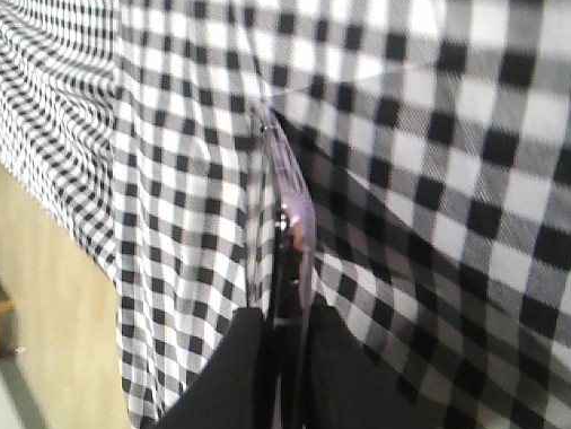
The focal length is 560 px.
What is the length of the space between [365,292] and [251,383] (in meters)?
0.151

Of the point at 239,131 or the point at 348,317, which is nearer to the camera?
the point at 348,317

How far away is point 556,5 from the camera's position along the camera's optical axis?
13.6 centimetres

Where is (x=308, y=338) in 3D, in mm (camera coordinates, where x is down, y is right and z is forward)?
(24, 4, 108)

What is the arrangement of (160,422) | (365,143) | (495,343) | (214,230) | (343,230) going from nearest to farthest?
(160,422) < (495,343) < (365,143) < (343,230) < (214,230)

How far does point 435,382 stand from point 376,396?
0.429 ft

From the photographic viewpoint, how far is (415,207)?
187 millimetres

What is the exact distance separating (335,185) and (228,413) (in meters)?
0.152

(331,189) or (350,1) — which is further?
(331,189)

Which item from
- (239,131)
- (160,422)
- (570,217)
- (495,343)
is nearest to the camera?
(160,422)

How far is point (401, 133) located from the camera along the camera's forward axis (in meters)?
0.185

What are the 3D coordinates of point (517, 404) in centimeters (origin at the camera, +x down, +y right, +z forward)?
(5.9, 7.2, 17.5)

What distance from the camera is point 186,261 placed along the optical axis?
0.322 m

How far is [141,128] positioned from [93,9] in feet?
1.017

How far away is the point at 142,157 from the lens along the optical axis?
1.115 ft

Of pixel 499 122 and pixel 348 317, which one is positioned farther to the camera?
pixel 348 317

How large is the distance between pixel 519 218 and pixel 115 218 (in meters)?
0.298

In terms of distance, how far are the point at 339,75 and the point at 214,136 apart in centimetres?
9.3

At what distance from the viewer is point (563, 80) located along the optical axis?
138mm

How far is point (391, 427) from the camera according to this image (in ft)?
0.243

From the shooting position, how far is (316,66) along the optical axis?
8.51 inches

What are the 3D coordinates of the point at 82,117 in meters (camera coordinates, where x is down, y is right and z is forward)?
(-0.108, -0.226, 0.627)

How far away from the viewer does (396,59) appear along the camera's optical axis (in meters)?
0.180
